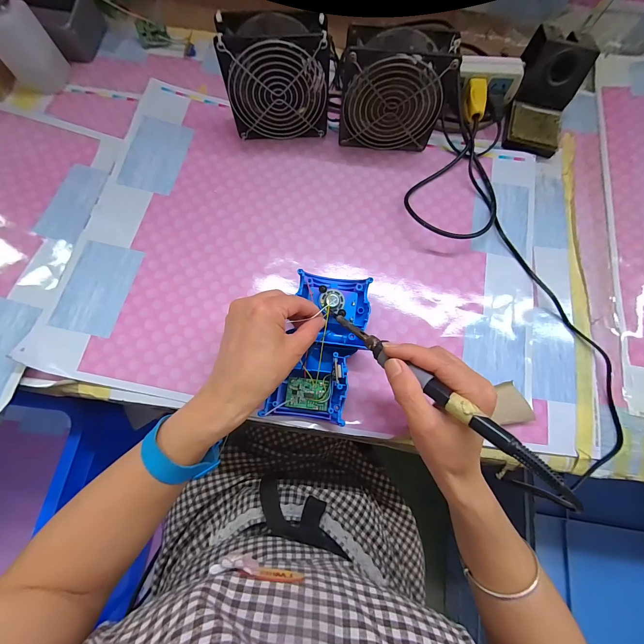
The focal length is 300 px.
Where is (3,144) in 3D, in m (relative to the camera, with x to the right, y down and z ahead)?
(-0.418, -0.233, 0.396)

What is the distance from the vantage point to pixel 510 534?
0.808 ft

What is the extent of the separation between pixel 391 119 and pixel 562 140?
0.266 metres

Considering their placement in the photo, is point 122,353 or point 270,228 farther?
point 270,228

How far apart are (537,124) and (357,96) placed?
0.262 metres

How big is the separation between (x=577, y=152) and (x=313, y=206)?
1.259 ft

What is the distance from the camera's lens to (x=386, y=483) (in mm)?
459

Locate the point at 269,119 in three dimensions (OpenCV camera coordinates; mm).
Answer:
(-67, -261, 389)

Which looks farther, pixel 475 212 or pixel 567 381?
pixel 475 212

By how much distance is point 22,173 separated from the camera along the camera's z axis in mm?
389

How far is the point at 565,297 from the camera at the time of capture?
36.0 centimetres

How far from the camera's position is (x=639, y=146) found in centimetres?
41.8

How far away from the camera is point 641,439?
32.5cm

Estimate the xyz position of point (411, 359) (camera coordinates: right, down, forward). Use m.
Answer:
(0.071, 0.030, 0.238)

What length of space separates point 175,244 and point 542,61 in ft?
1.708

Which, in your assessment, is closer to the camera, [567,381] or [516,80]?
[567,381]

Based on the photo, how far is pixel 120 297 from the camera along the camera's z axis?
350mm

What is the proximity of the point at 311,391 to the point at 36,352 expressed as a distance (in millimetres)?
295

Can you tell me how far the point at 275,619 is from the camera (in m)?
0.181

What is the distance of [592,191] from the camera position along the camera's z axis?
409 millimetres

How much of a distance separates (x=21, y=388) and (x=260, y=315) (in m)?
0.292
